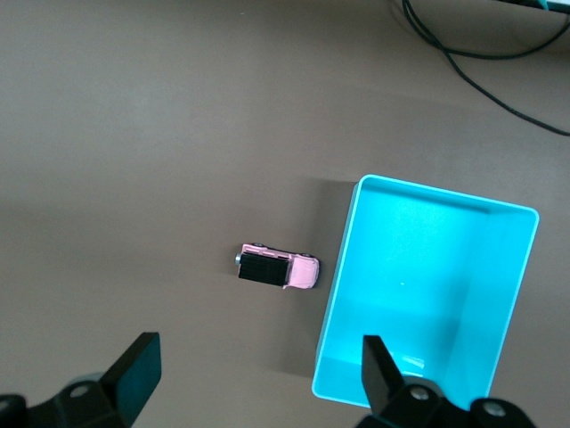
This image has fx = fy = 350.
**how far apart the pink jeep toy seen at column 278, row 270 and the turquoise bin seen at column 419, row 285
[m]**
0.23m

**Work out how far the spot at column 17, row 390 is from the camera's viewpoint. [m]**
0.60m from the camera.

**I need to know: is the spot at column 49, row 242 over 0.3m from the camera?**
yes

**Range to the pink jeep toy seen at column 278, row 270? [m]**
Depth: 0.51m.

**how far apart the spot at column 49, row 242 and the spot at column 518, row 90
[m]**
approx 0.78m

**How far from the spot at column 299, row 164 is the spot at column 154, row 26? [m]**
Roughly 0.31m in a straight line.

